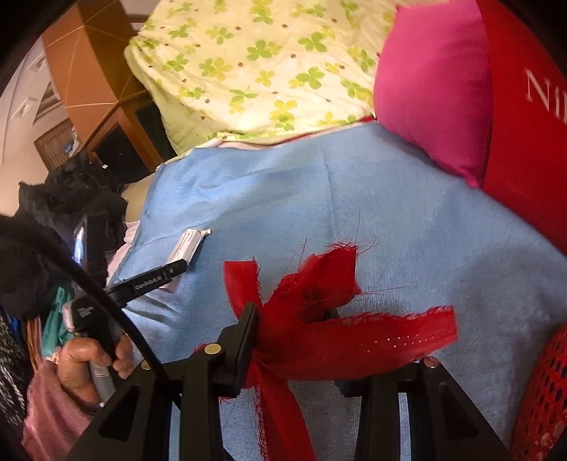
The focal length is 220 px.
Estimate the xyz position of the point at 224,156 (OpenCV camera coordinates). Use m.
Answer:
(-0.164, -0.245, 0.516)

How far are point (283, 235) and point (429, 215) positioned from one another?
18.1cm

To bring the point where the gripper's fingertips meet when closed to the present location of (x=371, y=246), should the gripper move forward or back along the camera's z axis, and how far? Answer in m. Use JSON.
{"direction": "forward", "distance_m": 0.083}

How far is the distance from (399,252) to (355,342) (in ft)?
0.503

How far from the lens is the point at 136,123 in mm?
630

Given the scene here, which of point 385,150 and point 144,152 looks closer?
point 385,150

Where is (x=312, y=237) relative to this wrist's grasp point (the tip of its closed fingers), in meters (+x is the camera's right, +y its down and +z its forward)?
(0.027, -0.052, 0.123)

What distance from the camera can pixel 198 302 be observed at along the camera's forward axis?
0.259 meters

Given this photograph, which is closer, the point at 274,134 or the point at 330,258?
the point at 330,258

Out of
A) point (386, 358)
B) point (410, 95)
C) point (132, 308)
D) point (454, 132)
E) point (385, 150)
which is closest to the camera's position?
point (386, 358)

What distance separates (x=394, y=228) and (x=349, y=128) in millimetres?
414

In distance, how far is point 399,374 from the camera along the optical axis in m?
0.063

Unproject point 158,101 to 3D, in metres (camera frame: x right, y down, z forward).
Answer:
(-0.567, -0.654, 0.664)

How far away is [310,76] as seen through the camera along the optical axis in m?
0.556

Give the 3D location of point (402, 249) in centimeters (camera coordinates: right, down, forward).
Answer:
(11.4, -0.2, 19.6)

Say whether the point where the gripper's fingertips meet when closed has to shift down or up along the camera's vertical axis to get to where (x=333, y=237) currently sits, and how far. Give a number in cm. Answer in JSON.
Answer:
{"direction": "up", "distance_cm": 5.1}

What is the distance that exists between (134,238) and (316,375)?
59.4 centimetres

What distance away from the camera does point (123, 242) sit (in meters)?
0.542

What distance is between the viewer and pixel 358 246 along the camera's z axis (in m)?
0.218

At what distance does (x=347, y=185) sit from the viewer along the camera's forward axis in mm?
298

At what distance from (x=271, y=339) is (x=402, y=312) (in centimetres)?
12.2

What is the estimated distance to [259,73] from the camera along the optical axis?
58.8cm

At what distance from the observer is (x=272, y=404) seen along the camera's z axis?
8.4 cm

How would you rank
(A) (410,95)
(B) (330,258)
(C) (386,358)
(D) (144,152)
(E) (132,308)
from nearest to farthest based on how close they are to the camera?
(C) (386,358), (B) (330,258), (A) (410,95), (E) (132,308), (D) (144,152)

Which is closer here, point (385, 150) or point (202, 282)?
point (202, 282)

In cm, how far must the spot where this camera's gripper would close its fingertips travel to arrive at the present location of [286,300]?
3.1

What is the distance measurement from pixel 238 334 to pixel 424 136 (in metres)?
0.359
